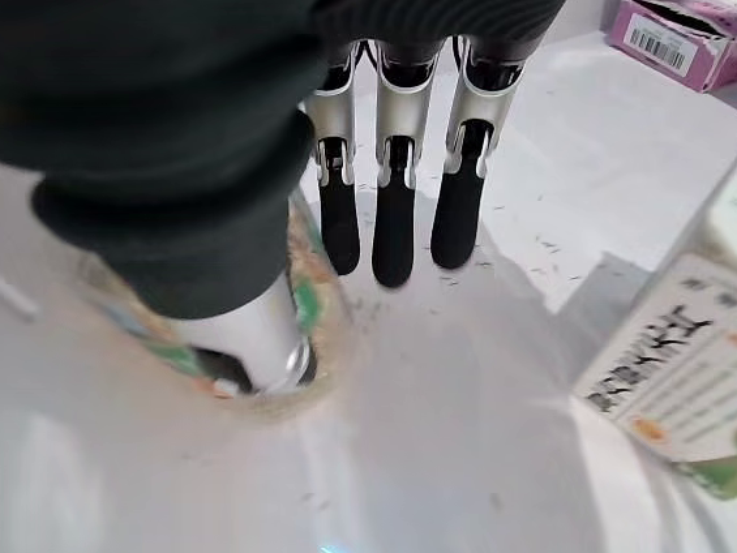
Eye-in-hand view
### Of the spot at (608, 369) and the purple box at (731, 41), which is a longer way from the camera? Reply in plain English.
The purple box at (731, 41).

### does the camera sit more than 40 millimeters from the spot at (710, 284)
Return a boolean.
true

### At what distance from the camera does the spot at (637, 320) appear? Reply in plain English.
73 millimeters, roughly.

